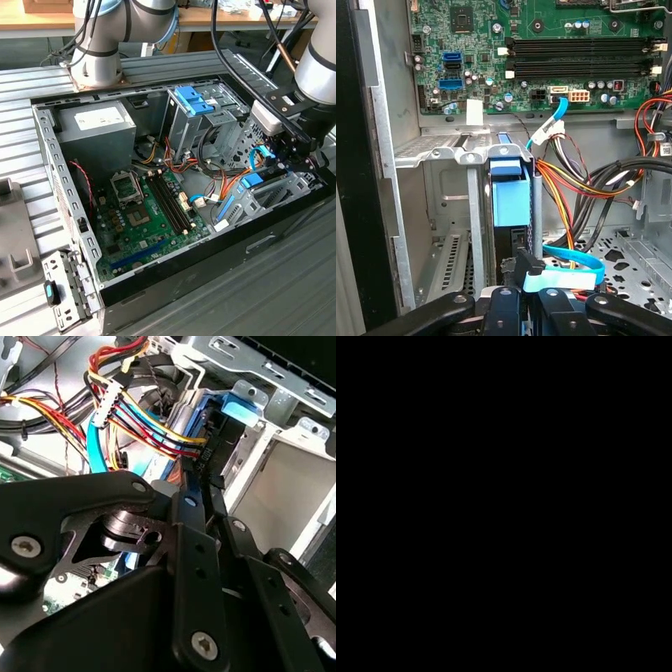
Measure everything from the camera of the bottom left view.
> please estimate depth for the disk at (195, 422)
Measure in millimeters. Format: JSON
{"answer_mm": 173}
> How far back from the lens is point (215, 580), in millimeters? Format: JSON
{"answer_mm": 85}
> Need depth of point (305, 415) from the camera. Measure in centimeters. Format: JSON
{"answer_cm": 16.2}
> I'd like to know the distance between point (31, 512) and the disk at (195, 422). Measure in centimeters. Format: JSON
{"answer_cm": 11.3}
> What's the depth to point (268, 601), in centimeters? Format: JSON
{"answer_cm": 8.6}
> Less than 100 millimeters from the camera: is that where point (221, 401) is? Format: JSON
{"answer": false}
